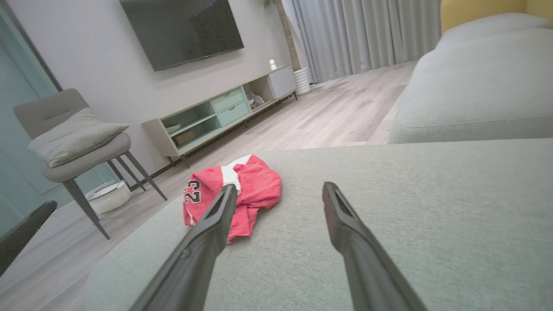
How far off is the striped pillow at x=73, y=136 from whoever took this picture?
119 cm
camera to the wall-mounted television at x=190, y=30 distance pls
214 cm
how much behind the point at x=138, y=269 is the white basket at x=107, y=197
126 cm
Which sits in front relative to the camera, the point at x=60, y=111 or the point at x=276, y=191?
The point at x=276, y=191
